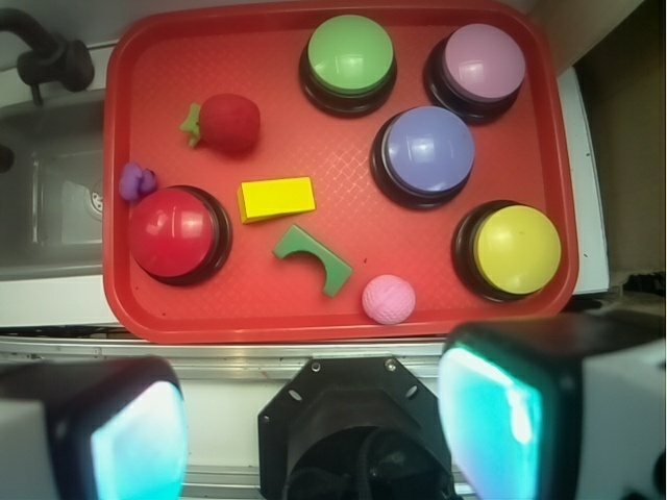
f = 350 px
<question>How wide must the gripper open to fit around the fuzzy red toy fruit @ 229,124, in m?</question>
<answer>0.045 metres.</answer>
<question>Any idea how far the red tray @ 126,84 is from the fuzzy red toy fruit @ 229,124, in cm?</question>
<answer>12.0 centimetres.</answer>
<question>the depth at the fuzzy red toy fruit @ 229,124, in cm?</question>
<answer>28.1 centimetres.</answer>
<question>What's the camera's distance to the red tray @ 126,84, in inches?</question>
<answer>12.1 inches.</answer>
